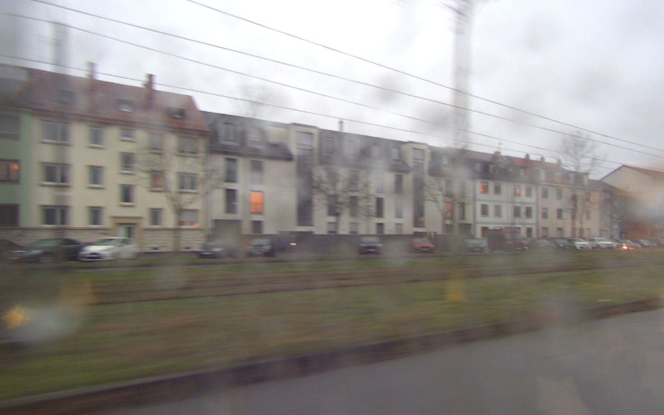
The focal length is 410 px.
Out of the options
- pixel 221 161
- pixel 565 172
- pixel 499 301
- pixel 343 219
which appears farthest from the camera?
pixel 343 219

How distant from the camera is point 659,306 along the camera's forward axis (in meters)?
8.59

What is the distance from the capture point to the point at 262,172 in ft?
132

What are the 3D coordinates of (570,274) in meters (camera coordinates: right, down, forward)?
(7.14, 1.94, 12.69)

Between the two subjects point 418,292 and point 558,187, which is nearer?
point 418,292

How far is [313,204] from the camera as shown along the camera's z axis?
142ft

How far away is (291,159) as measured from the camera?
42112mm

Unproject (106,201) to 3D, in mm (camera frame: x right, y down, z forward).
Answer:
(-18219, -448, 32419)

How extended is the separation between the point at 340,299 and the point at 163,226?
30748 millimetres

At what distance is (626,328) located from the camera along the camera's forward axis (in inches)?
255

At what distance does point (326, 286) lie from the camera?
31.6 feet

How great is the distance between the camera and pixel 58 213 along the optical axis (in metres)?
13.7

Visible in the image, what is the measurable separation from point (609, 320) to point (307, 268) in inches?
360

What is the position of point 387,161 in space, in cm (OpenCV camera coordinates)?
(647, -519, 4933)

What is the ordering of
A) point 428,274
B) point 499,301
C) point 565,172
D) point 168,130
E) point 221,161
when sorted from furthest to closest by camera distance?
1. point 221,161
2. point 168,130
3. point 565,172
4. point 428,274
5. point 499,301

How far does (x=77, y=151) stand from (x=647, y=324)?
1404 inches

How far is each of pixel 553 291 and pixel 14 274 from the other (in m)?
14.8

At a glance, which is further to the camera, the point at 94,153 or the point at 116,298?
the point at 94,153

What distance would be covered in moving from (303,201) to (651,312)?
119ft

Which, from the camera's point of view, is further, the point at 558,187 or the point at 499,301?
the point at 558,187

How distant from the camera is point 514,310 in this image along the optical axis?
698cm

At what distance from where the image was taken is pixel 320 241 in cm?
4345

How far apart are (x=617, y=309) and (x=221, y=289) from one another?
797cm
